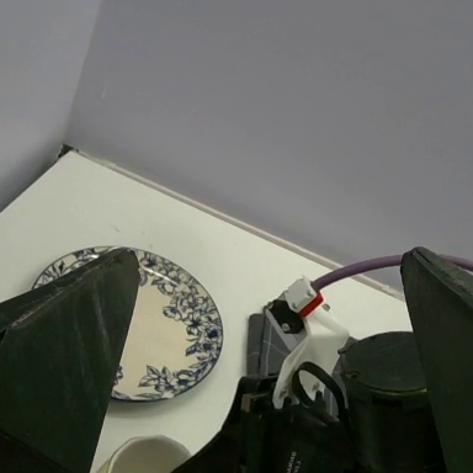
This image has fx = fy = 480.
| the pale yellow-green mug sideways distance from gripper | Left 10.1 centimeters. |
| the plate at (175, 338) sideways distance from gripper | Left 12.6 centimeters. |
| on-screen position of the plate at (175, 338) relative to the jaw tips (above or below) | Below. |
